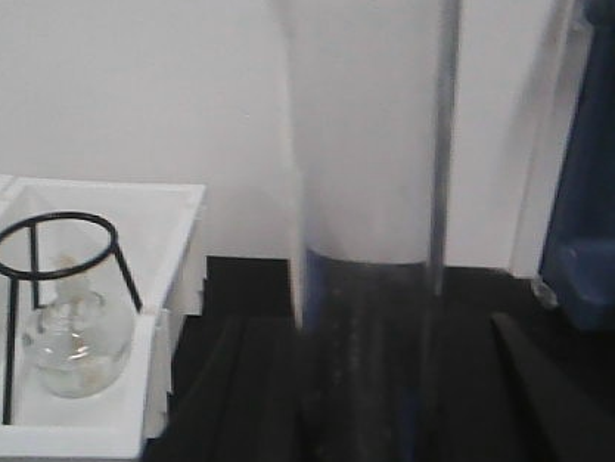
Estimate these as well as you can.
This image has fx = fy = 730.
(1) Can you tell how far the point at x=108, y=123 is from the camera? Use m. Digits only.
Solution: 0.656
(2) how far away is the point at x=288, y=160 from the point at x=549, y=99
Use m. Digits only.
Solution: 0.237
(3) Let me check the distance from the point at x=298, y=276 to the point at x=56, y=11. Use m. Digits only.
Solution: 0.577
(4) Going by depth from the camera, is the point at x=288, y=160 the nearer one relative to the point at x=114, y=273? Write 1 for yes and 0 for no.
Solution: 0
(5) What depth would a depth sensor at the camera report for the point at x=549, y=99? Use m. Digits only.
Solution: 0.611
(6) is the point at x=298, y=276 more distant from the lens than the point at x=266, y=239
Write 1 for yes and 0 for no.
Solution: 0
